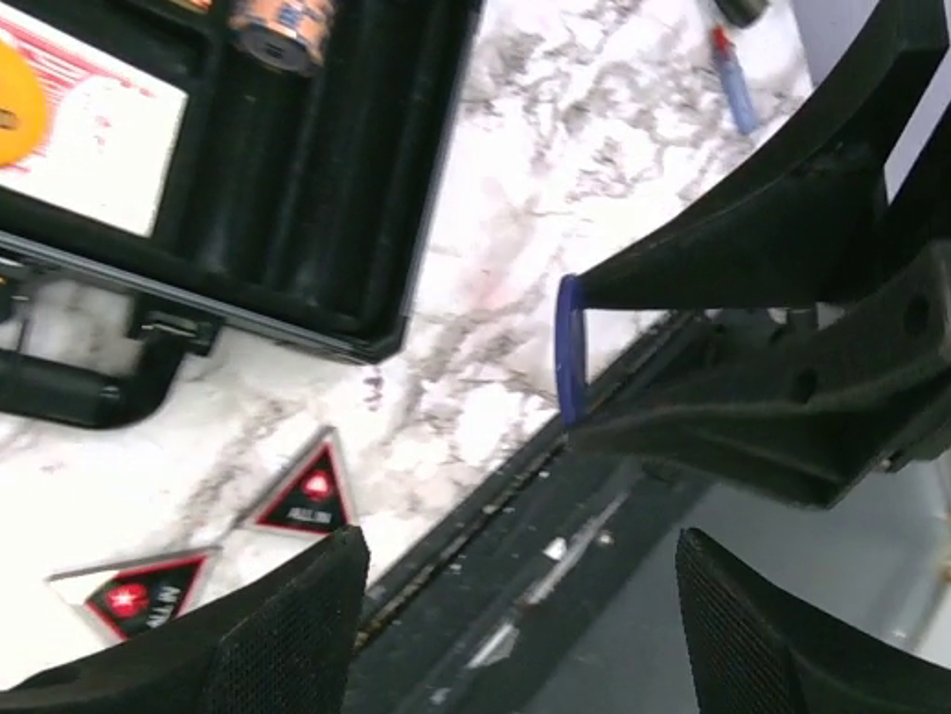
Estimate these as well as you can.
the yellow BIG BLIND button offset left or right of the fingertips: Left by 19.7 centimeters
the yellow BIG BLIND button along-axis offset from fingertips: 18.9 centimeters
